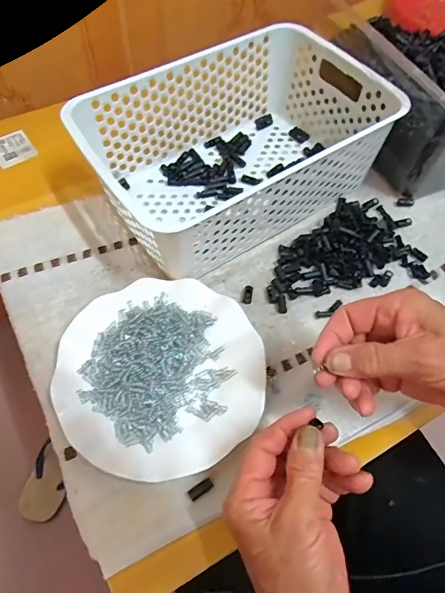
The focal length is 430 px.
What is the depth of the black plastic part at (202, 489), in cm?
34.7
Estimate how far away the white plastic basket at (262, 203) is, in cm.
47.8
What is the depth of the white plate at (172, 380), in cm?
38.7
